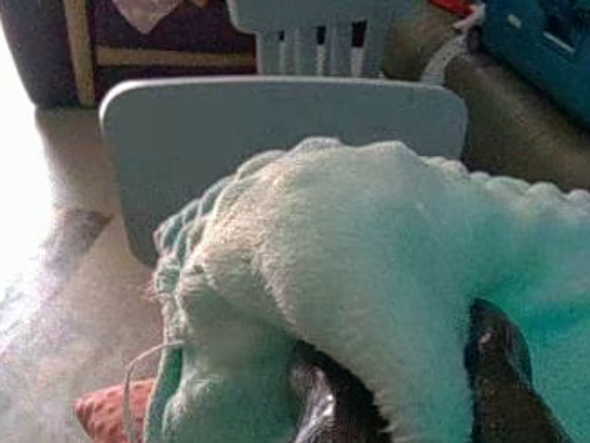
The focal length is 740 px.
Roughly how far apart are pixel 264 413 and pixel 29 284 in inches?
58.32

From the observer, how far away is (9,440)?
3.781ft

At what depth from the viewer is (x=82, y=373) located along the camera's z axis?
1.288 metres

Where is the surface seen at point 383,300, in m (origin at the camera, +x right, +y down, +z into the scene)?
(0.009, 0.008, 0.074)

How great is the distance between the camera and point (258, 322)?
0.318 feet

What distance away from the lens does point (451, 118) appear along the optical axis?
81.0cm

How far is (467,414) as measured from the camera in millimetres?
68

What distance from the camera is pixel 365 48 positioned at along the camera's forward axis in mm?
1688

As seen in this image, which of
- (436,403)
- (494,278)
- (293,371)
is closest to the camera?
(436,403)

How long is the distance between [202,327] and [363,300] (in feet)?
0.137

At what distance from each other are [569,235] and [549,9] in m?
1.260

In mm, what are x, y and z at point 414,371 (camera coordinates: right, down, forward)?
(11, 14, 69)

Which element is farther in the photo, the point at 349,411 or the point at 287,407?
the point at 287,407

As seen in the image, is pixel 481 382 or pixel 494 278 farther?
pixel 494 278

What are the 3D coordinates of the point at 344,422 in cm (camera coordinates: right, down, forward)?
(0.5, 1.9, 6.7)

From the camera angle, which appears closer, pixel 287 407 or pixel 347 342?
pixel 347 342

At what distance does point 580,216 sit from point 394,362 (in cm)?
8.5

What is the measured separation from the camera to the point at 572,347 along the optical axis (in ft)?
0.370

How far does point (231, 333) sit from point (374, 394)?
0.038 m

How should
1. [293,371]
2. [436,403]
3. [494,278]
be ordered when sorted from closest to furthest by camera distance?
[436,403]
[293,371]
[494,278]

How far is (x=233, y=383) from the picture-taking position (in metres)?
0.109

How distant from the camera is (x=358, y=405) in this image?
2.74 inches
